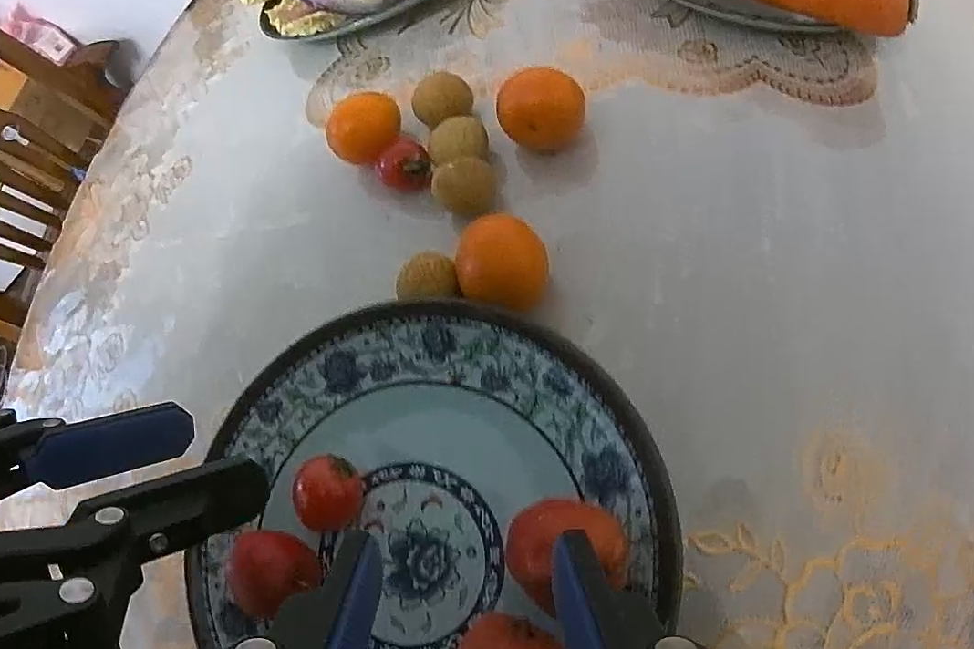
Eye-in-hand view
Query: Set the gripper width for the brownish round fruit at 466,186: how wide is it? Report lengths in centimeters. Just the number.
Result: 2.5
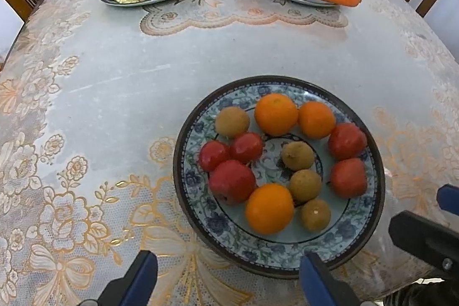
Query: Set the gripper width for the tomato at 245,149: how wide is it? Report lengths in centimeters. Just the number.
Result: 2.7
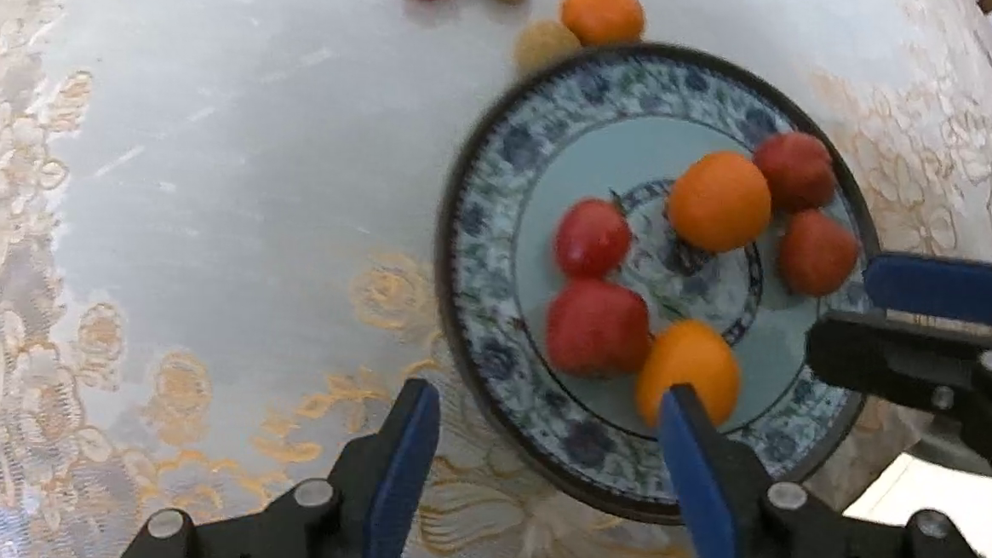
Query: Set the gripper width for the larger red fruit at 598,321: how wide is it? Report lengths in centimeters. Just the number.
Result: 3.0
